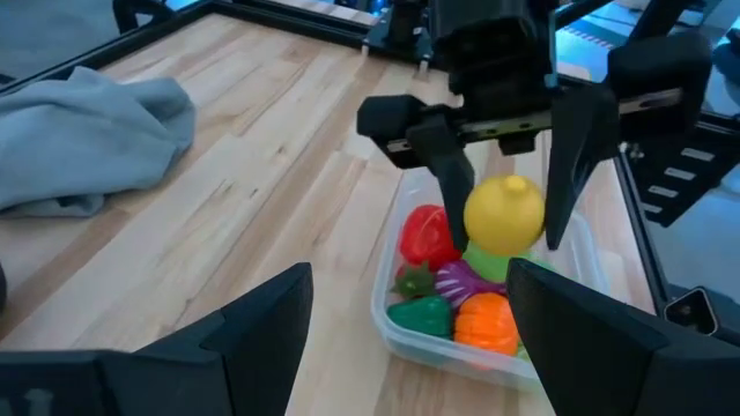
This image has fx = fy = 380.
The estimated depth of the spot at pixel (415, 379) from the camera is 283 mm.
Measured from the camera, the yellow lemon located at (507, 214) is 195 mm away.
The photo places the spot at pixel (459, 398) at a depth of 278 mm.
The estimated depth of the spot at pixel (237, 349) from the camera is 62 mm.
